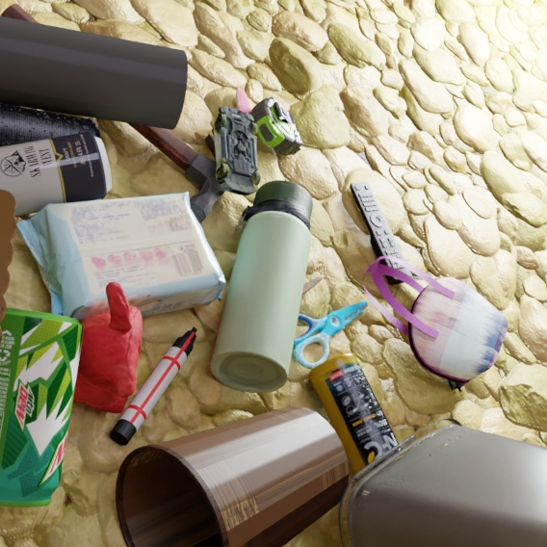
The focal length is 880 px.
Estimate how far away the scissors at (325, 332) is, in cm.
96.3
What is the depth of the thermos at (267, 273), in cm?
90.7
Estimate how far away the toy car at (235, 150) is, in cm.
96.1
